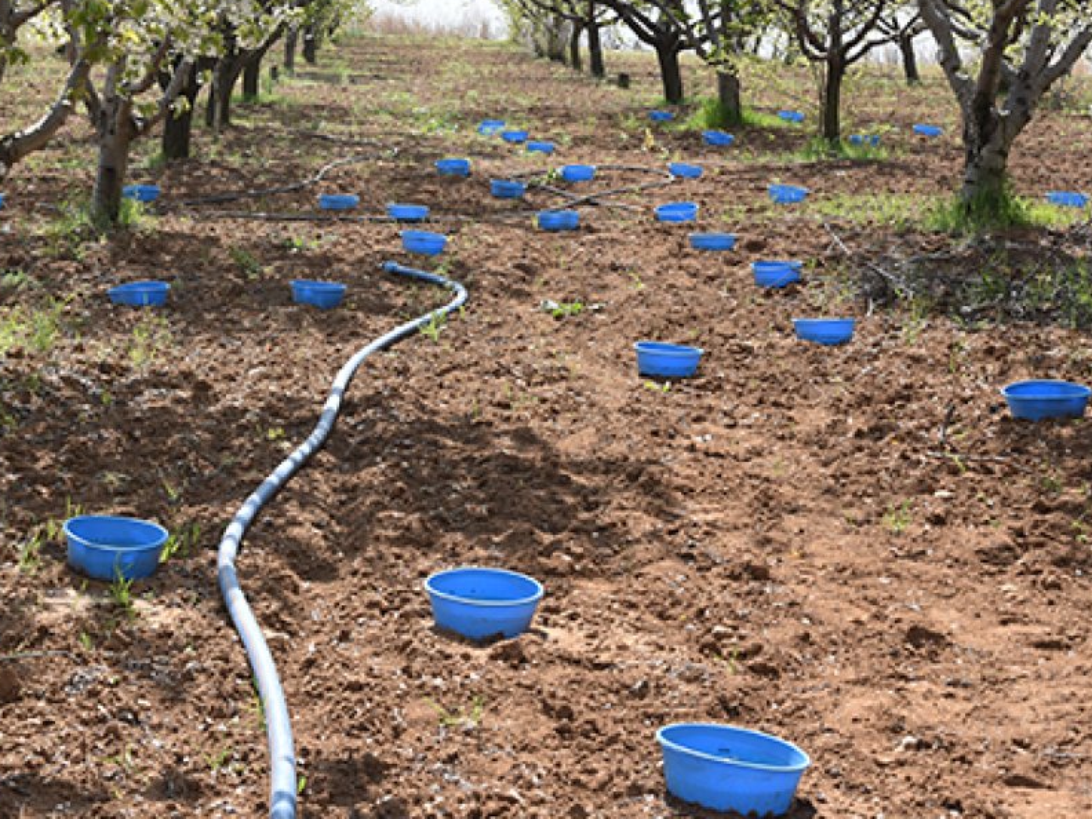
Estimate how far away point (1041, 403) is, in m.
6.027
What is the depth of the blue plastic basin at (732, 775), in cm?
331.6
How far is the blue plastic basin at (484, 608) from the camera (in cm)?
430.5
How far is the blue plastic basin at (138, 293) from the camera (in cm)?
807.0
